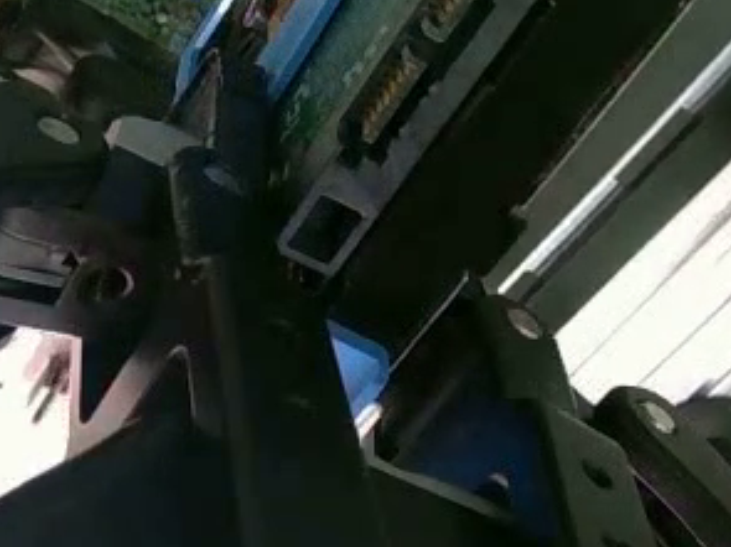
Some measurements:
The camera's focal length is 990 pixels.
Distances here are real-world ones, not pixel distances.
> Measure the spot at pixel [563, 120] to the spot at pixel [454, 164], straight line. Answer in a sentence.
The distance from the spot at pixel [563, 120] to the spot at pixel [454, 164] is 1.3 cm.
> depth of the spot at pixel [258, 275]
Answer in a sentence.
In camera coordinates, the spot at pixel [258, 275] has a depth of 9.7 cm.
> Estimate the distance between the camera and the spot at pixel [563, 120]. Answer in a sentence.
The depth of the spot at pixel [563, 120] is 11.3 cm.
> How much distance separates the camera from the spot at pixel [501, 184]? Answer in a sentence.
The distance between the lens and the spot at pixel [501, 184] is 11.8 cm.
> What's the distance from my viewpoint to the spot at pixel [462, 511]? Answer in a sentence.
The range from the camera to the spot at pixel [462, 511] is 9.2 cm.
